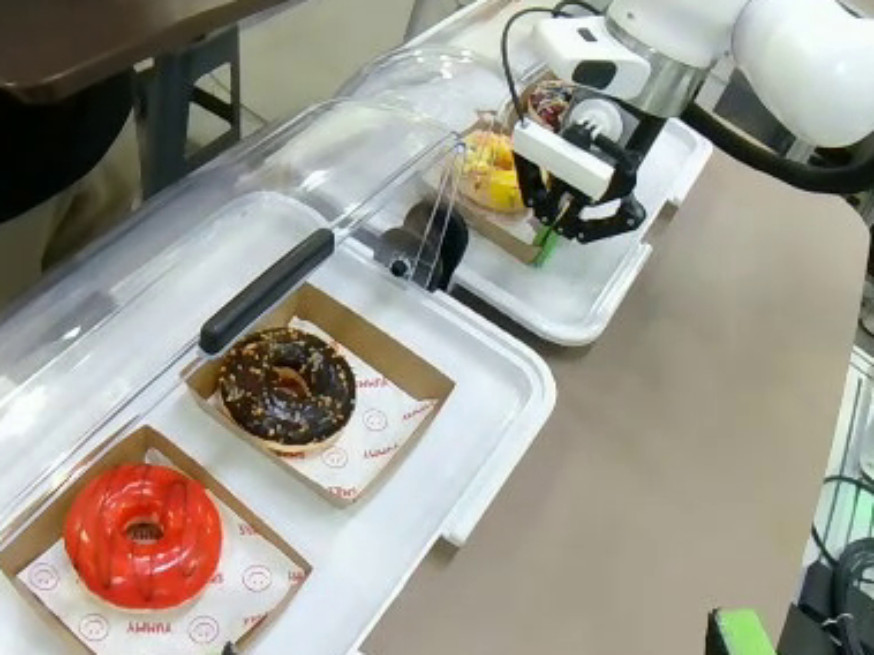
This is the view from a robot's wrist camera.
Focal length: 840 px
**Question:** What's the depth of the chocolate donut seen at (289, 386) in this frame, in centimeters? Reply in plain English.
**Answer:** Seen from the camera, the chocolate donut seen at (289, 386) lies at a depth of 59.1 centimeters.

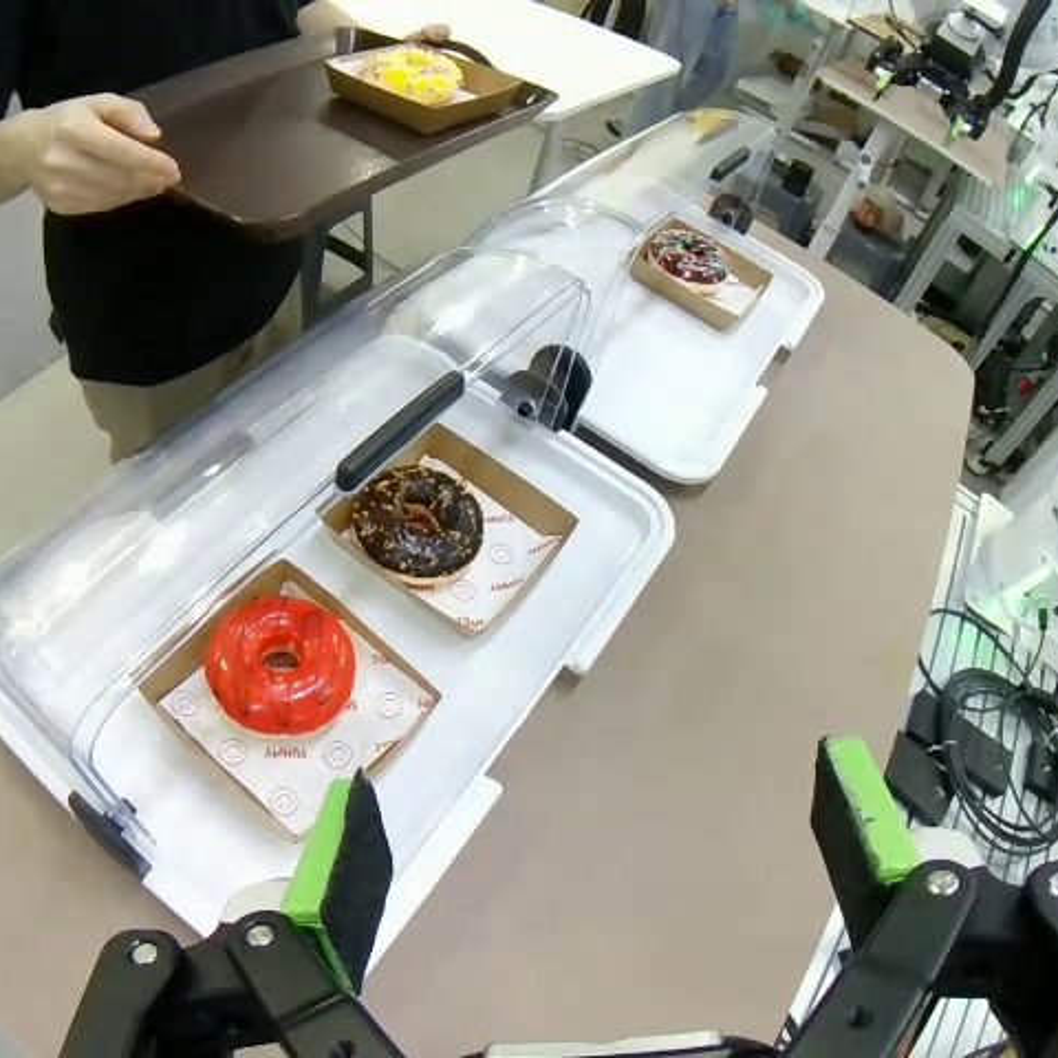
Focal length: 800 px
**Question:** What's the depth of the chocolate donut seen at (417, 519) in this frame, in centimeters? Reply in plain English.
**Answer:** Seen from the camera, the chocolate donut seen at (417, 519) lies at a depth of 59.1 centimeters.

